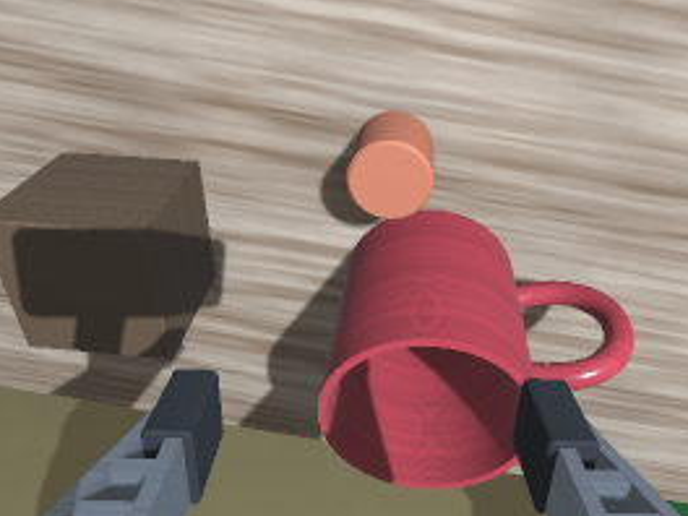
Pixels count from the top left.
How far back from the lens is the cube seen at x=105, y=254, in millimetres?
195 millimetres

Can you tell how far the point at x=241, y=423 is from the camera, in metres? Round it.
0.33 metres

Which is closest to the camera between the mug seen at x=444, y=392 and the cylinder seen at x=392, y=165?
the cylinder

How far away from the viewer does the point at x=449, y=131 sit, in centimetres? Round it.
22 centimetres

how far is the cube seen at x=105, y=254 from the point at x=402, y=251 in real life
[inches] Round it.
4 inches

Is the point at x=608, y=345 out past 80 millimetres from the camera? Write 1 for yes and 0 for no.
1

